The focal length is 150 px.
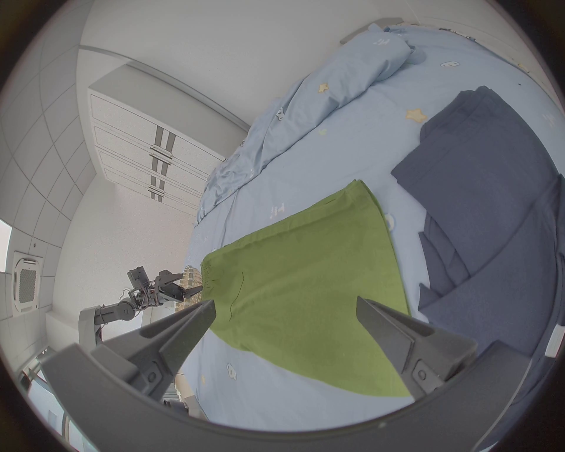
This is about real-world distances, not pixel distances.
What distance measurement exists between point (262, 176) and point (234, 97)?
1.242 m

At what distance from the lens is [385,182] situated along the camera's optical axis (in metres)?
0.185

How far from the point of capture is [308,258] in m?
0.232

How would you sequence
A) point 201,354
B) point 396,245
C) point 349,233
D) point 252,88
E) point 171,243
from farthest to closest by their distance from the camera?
1. point 171,243
2. point 252,88
3. point 201,354
4. point 349,233
5. point 396,245

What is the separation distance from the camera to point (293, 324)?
0.191m

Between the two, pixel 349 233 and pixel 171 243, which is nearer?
pixel 349 233

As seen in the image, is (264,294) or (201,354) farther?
(201,354)

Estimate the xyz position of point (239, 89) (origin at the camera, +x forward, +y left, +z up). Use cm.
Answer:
(103.5, 36.9, 121.2)

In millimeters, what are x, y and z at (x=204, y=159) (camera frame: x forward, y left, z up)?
(1216, 693, 601)

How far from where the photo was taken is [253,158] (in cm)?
54.0

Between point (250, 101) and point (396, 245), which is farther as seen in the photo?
point (250, 101)

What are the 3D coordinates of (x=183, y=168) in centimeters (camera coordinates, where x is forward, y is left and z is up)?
(131.5, 98.8, 58.3)

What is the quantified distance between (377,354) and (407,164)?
0.745 feet

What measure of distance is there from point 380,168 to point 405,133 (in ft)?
0.254

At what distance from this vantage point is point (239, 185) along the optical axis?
641 millimetres

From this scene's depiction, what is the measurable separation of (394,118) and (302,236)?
27.4 cm

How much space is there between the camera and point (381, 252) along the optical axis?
6.24 inches

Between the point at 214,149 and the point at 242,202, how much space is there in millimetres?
911

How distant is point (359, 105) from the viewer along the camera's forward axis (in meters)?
0.276

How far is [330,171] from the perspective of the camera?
0.275m

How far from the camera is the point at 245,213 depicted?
1.621 ft

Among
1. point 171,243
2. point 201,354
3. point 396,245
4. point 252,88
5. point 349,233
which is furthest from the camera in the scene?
point 171,243

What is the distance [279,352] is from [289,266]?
133mm
